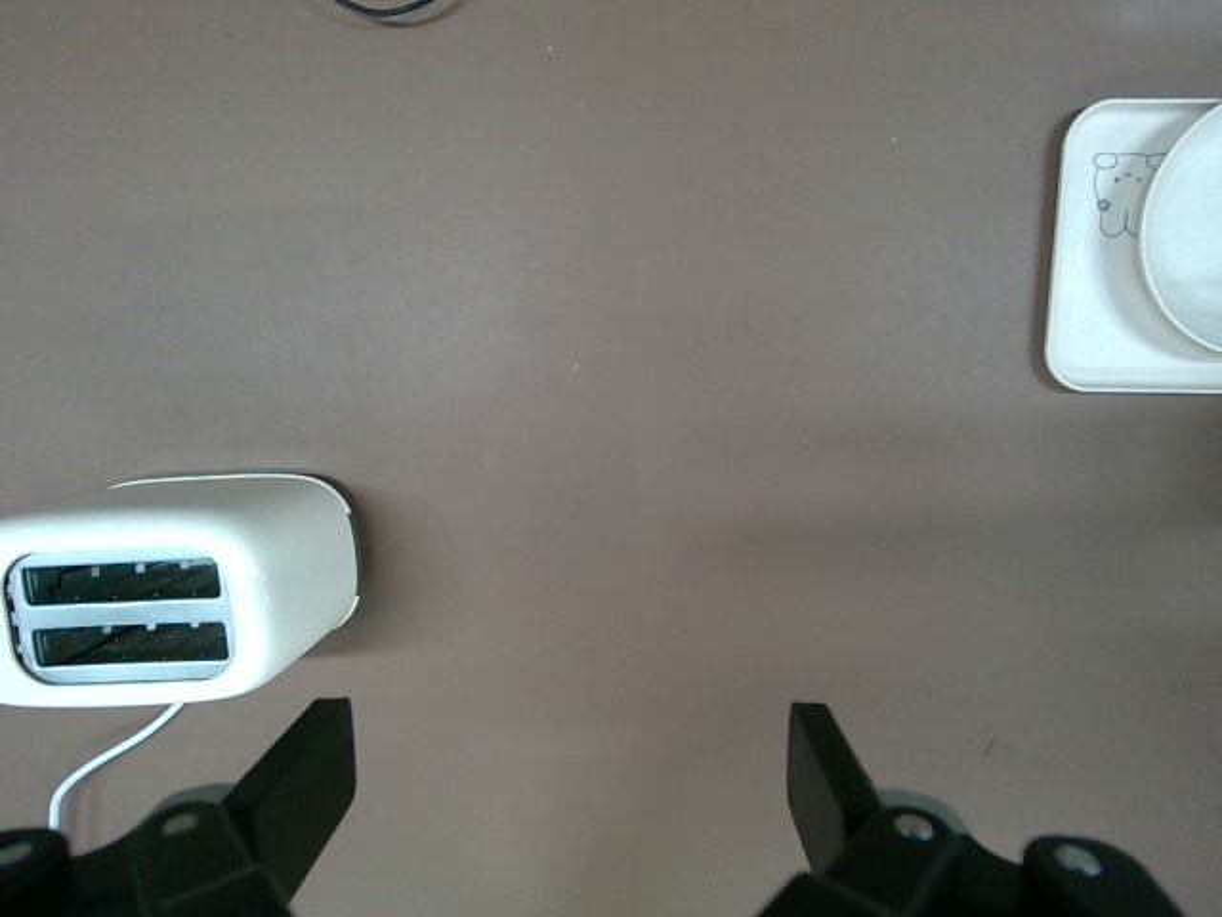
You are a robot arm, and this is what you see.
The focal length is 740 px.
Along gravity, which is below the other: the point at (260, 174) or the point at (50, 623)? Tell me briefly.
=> Of the point at (260, 174) and the point at (50, 623), the point at (260, 174) is lower.
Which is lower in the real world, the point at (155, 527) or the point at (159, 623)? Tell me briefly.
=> The one that's lower is the point at (159, 623).
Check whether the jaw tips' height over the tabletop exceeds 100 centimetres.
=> No.
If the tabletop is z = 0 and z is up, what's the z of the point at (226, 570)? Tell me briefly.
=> The point at (226, 570) is 16.7 centimetres above the tabletop.
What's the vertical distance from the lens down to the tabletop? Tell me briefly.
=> The camera is 59.9 centimetres above the tabletop.
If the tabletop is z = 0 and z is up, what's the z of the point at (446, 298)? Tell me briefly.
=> Relative to the tabletop, the height of the point at (446, 298) is 0.0 centimetres.
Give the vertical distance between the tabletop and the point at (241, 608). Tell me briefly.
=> The point at (241, 608) is 16.6 centimetres above the tabletop.
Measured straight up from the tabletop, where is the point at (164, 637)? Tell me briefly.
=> Measured up from the tabletop, the point at (164, 637) is at 13.8 centimetres.
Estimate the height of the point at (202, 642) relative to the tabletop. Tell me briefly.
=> Relative to the tabletop, the height of the point at (202, 642) is 14.7 centimetres.
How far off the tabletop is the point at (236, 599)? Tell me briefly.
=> The point at (236, 599) is 16.6 centimetres above the tabletop.
